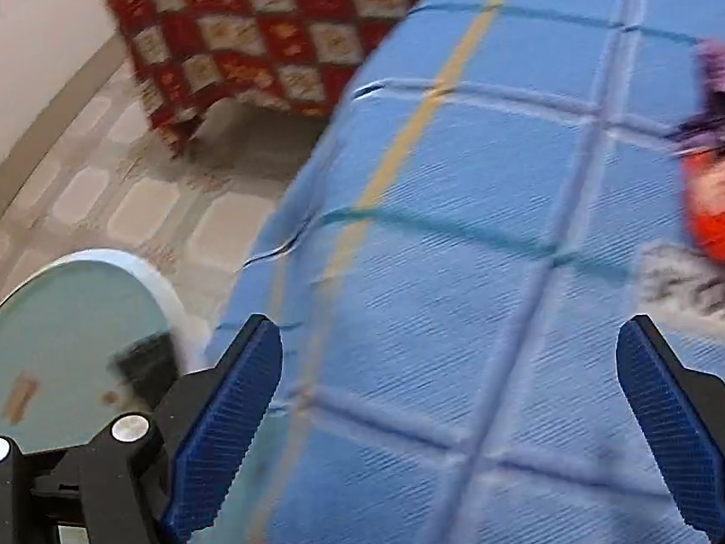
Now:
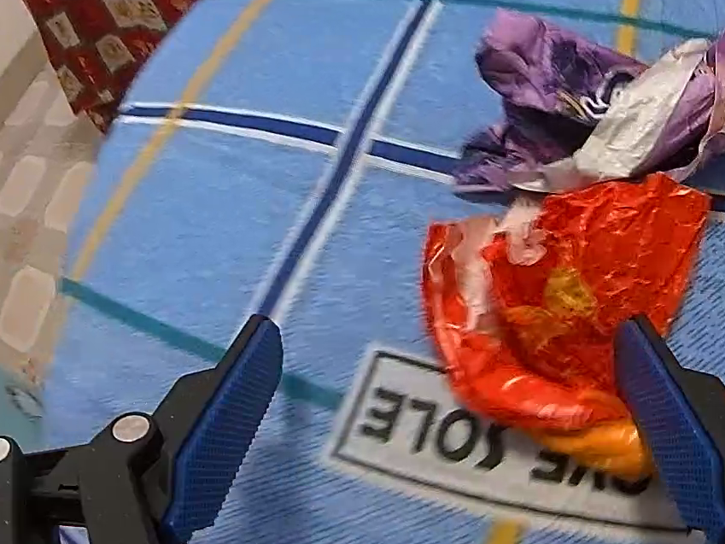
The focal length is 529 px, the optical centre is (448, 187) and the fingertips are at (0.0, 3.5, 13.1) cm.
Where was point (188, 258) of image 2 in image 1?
[485, 189]
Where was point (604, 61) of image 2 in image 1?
out of view
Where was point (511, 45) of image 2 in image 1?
[715, 57]
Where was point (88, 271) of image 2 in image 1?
[383, 200]
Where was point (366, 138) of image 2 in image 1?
[607, 116]
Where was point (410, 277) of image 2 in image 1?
[664, 201]
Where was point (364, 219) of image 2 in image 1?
[621, 166]
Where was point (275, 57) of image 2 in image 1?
[513, 55]
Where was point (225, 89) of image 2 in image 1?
[480, 74]
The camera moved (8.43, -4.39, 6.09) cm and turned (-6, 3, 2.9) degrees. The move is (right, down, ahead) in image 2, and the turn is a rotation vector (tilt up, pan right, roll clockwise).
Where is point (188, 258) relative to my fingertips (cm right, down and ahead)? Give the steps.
Match in image 1: (485, 189)
Lens distortion: too large to triangulate
Depth ≈ 14.8 cm
Right of the camera ≈ -8.0 cm
Down from the camera ≈ 2.2 cm
From the fingertips = (right, down, depth) - fingertips = (-8.0, 2.2, 14.8) - (0.0, 3.5, 13.1) = (-8.0, -1.3, 1.7) cm
Between the fingers? no
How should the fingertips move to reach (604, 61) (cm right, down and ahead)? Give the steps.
Match in image 1: out of view, so can't triangulate
Depth ≈ 14.0 cm
Right of the camera ≈ 4.3 cm
Down from the camera ≈ -3.5 cm
From the fingertips = (right, down, depth) - fingertips = (4.3, -3.5, 14.0) - (0.0, 3.5, 13.1) = (4.3, -7.0, 0.9) cm
Between the fingers? no
